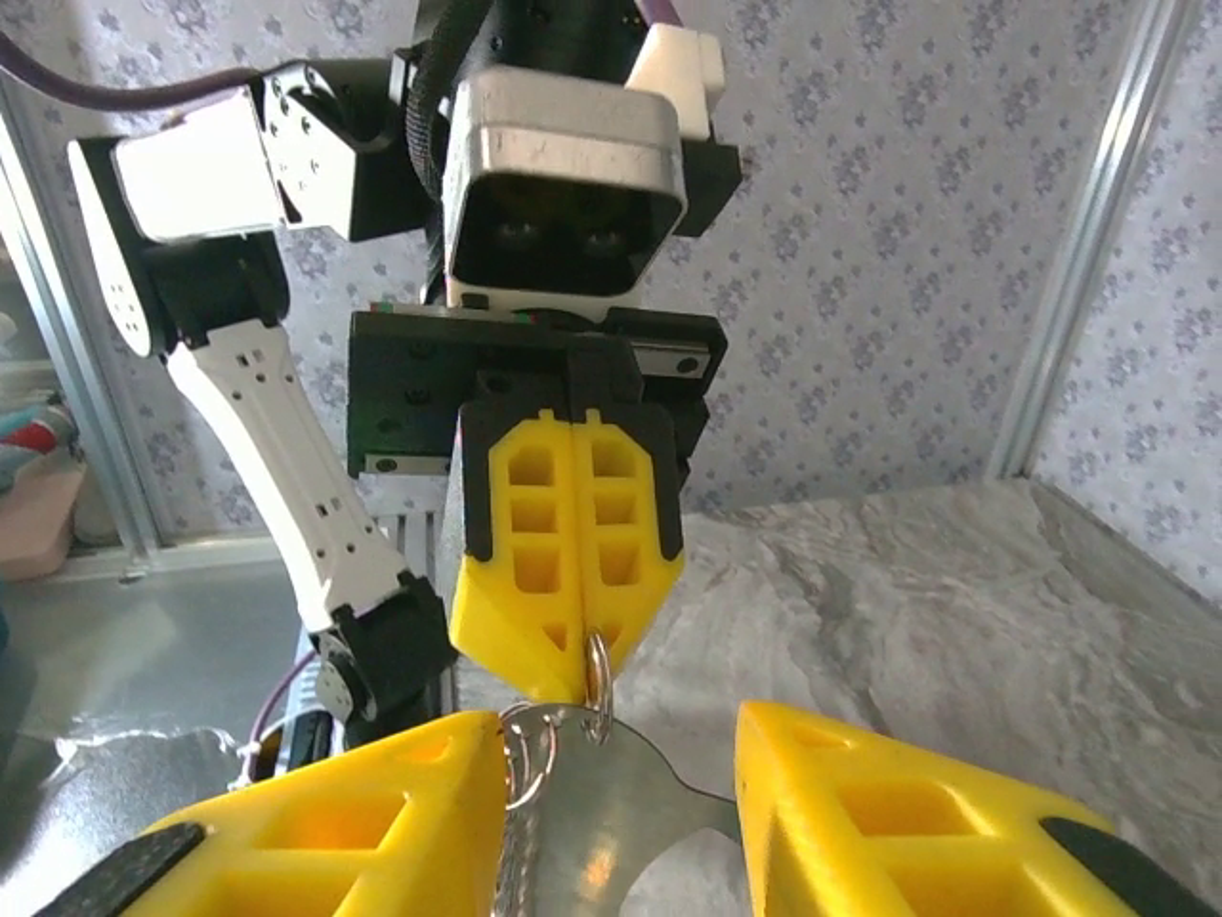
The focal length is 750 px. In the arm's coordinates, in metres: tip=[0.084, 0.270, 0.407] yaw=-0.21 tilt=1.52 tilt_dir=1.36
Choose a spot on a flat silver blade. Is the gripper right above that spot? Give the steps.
Flat silver blade: pixel (640, 831)
Spot straight below the gripper: below the picture
Gap right in the picture ~ 0.005 m
Gap up in the picture ~ 0.026 m
Picture right, in the arm's axes = (cos(yaw), sin(yaw)) = (cos(-0.21), sin(-0.21)) = (0.978, -0.208)
Picture up, in the arm's axes = (-sin(yaw), cos(yaw)) = (0.208, 0.978)
Move = gap right * picture right + gap up * picture up = 0.005 * (0.978, -0.208) + 0.026 * (0.208, 0.978) = (0.010, 0.024) m
Goal = tip + move = (0.084, 0.270) + (0.010, 0.024) = (0.094, 0.294) m
Distance to move = sqrt(0.010**2 + 0.024**2) = 0.026 m
Lined up (within 0.02 m)? 0.026 >= 0.02, so no
